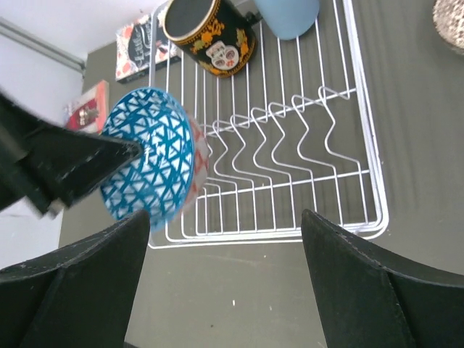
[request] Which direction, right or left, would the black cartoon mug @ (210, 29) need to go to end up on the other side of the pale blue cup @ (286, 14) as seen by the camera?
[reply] right
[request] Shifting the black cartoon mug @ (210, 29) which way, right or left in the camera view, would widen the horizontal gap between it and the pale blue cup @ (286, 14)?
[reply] left
